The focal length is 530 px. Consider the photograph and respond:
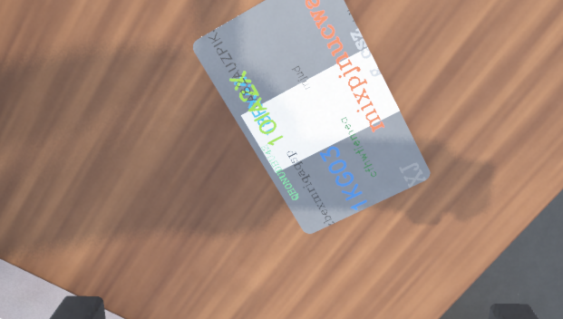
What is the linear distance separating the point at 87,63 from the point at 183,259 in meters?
0.085

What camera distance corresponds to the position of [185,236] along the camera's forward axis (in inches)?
8.37

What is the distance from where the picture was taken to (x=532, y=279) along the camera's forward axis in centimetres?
103.4

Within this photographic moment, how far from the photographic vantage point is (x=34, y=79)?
193mm

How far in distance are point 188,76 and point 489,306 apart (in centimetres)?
103.6

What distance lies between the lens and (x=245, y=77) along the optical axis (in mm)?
187

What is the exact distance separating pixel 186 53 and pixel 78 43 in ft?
0.126

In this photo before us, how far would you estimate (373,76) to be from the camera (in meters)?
0.185

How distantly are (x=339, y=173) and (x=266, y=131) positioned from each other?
3.2 cm

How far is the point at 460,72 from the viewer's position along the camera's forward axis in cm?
18.3

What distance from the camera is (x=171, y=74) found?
0.189 m

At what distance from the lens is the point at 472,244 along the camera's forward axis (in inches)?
8.15

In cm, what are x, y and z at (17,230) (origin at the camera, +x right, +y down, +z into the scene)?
(-10.7, 2.9, 21.6)

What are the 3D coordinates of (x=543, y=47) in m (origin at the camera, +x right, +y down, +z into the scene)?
(0.090, -0.038, 0.179)

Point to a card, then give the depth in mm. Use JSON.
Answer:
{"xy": [313, 102], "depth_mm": 189}
